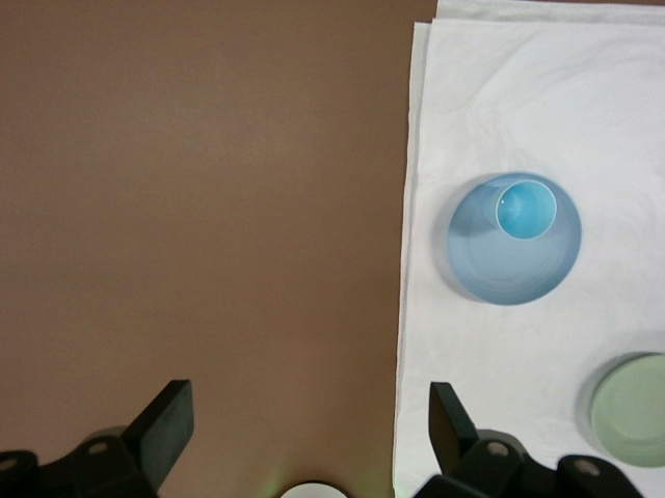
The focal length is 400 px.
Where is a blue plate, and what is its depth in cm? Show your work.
Location: (502, 269)
Opposite edges: (447, 239), (580, 239)
Span in pixels = 580 - 447 = 133 px
Actual span: about 19.5 cm
Distance = focal length * actual span / span in pixels = 400 * 19.5 / 133 = 58.6 cm
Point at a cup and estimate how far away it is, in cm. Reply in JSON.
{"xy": [521, 208], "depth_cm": 57.2}
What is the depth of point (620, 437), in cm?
66.5
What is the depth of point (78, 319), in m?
0.654
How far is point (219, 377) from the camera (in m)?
0.669
